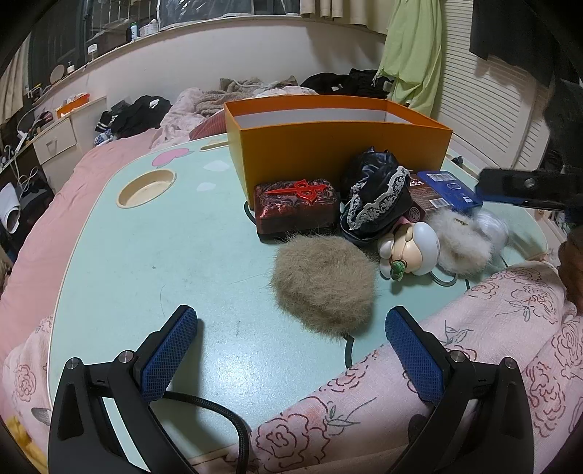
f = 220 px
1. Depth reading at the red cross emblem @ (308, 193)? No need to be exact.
162 mm.
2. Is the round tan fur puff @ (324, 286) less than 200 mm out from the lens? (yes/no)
Yes.
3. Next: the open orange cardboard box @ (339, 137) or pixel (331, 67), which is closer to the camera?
The open orange cardboard box @ (339, 137).
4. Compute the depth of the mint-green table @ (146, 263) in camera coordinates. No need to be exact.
157 mm.
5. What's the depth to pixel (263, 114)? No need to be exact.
242 mm.
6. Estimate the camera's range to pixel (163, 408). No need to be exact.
87 mm.
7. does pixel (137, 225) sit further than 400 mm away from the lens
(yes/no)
No.
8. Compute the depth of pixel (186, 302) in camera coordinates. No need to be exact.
136 mm.
